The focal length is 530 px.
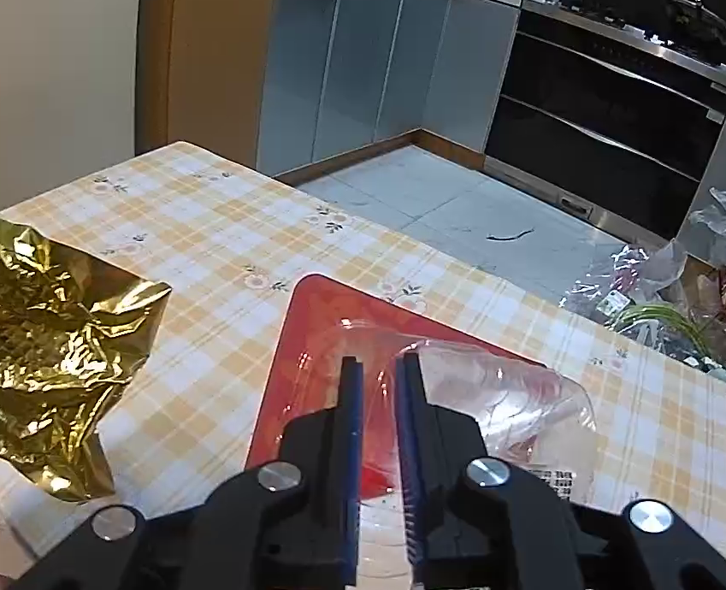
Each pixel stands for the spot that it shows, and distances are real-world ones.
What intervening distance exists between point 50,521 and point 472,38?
85.50 inches

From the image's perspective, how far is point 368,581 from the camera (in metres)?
0.126

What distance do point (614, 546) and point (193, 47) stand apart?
4.014 ft

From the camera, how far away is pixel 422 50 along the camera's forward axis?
1979 millimetres

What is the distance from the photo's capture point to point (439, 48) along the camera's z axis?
2.072 metres

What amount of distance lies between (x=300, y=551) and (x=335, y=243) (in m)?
0.628

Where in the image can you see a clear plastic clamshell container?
(495,406)

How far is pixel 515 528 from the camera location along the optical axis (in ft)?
0.224

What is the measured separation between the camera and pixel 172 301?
0.543m

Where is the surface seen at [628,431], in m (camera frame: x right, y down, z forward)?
(0.278, 0.150, 0.493)

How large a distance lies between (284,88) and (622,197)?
4.537ft

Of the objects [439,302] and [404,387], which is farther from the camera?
[439,302]

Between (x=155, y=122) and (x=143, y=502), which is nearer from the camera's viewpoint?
(x=143, y=502)

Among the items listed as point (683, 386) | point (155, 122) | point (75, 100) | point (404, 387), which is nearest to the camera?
point (404, 387)

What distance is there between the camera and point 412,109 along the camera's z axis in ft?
7.134

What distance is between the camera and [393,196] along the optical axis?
1.921m

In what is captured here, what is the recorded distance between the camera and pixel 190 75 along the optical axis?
1092mm

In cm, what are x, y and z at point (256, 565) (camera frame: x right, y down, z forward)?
(-1.5, 3.8, 6.5)

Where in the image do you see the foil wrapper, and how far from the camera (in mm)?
(16,346), 195 mm
